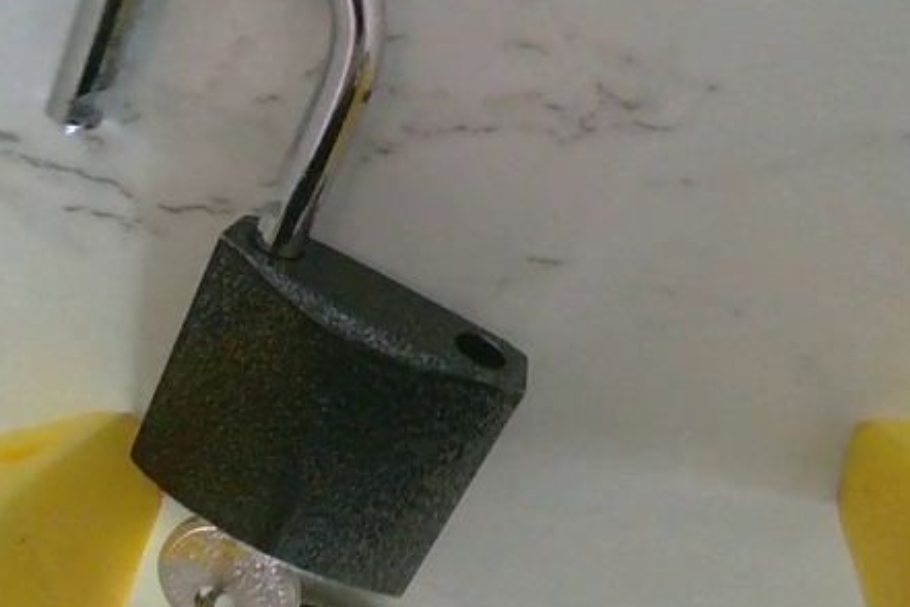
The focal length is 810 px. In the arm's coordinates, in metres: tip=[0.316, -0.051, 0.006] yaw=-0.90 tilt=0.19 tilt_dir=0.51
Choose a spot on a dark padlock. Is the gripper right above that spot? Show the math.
Dark padlock: at (329, 409)
Spot straight below the gripper: (492, 457)
Gap right in the picture ≈ -0.016 m
Gap up in the picture ≈ 0.017 m
Picture right, in the arm's axes = (cos(yaw), sin(yaw)) = (cos(-0.90), sin(-0.90)) = (0.622, -0.783)
Picture up, in the arm's axes = (-sin(yaw), cos(yaw)) = (0.783, 0.622)
Move = gap right * picture right + gap up * picture up = -0.016 * (0.622, -0.783) + 0.017 * (0.783, 0.622) = (0.003, 0.023) m
New position = tip + move = (0.316, -0.051) + (0.003, 0.023) = (0.319, -0.028) m
Length of the move = sqrt(0.003^2 + 0.023^2) = 0.023 m
Lined up (within 0.02 m)? 0.023 >= 0.02, so no
